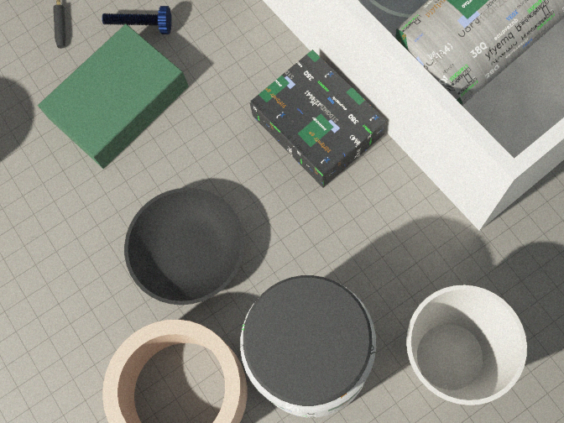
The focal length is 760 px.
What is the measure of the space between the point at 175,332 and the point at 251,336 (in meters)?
0.086

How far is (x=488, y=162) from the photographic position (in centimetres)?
50.4

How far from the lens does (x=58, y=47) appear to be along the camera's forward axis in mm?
672

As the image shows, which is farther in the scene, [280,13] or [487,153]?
[280,13]

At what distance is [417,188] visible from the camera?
24.34 inches

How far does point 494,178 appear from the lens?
0.513 m

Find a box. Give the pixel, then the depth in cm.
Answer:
(114, 95), 62.8 cm

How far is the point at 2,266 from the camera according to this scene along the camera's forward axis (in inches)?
24.41

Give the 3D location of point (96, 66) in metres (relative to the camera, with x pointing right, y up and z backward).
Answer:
(-0.154, 0.120, -0.637)

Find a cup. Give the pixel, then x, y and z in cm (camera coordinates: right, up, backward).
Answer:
[467, 345], at (14.0, -10.1, -57.5)

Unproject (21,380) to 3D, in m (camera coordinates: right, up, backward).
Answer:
(-0.201, -0.130, -0.592)

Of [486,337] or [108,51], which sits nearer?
[486,337]

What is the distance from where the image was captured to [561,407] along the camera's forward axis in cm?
56.1

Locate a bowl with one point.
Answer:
(184, 246)

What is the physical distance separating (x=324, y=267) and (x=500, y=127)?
187mm

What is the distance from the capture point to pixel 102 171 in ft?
2.097

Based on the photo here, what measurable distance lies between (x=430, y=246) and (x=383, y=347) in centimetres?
8.9

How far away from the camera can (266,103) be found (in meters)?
0.616

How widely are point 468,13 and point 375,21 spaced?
6.4 cm

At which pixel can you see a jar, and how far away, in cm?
[308,345], 47.9 cm

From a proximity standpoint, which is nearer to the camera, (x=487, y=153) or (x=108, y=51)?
(x=487, y=153)
